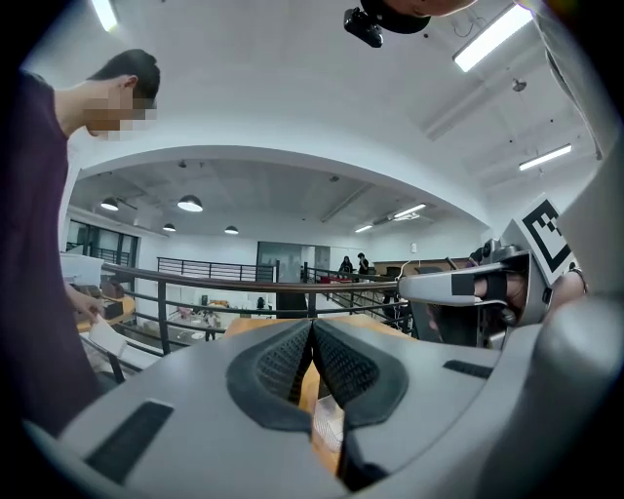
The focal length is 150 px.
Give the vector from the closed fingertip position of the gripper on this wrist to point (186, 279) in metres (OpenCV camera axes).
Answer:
(-1.052, 0.207, 0.881)

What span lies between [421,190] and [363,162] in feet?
3.52

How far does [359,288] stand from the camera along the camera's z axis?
1.35m

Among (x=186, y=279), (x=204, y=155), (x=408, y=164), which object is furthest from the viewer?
(x=408, y=164)

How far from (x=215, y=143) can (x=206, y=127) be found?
1.058ft

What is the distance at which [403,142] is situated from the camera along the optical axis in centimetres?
180.3

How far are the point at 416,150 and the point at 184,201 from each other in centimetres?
438.5

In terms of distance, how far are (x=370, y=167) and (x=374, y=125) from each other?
87.6 cm

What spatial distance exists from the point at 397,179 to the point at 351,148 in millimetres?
712

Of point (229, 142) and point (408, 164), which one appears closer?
point (229, 142)

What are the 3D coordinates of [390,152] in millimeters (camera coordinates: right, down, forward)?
(1071, -1316, 1679)

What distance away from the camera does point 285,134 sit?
51.18 inches

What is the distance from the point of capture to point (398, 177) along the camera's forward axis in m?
1.65

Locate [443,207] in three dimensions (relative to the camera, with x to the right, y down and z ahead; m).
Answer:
(2.481, -0.779, 2.206)

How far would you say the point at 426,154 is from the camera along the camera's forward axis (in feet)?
6.45

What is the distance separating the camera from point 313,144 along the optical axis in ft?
4.49

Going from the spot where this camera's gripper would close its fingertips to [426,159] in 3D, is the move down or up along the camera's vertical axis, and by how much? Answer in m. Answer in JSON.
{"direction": "up", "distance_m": 1.590}

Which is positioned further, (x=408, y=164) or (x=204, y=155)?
(x=408, y=164)

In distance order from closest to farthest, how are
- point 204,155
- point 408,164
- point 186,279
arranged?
point 186,279, point 204,155, point 408,164

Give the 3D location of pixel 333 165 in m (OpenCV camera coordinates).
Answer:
(0.236, -0.916, 1.492)

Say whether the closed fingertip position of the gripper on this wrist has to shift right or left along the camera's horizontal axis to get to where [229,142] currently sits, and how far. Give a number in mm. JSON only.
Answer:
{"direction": "left", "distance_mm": 810}

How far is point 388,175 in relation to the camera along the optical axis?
5.255ft

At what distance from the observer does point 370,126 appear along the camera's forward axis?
1.64 meters

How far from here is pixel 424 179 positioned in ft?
6.00

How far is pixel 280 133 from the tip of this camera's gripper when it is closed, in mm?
1755

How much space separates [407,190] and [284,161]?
5.707ft

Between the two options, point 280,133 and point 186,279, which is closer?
point 186,279
